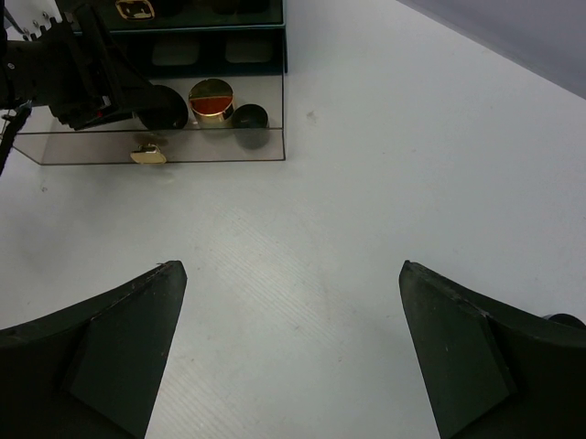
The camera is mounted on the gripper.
Input: Relative to the camera, what is the 3D location of the smaller black compact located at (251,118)? Give three values in metres along the axes x right, y down, z forward.
Output: -0.047, -0.122, 0.439
Input: What is the camera-relative position of the gold-lidded jar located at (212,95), in metres, with the axes x right, y down, z forward?
Output: -0.094, -0.149, 0.438
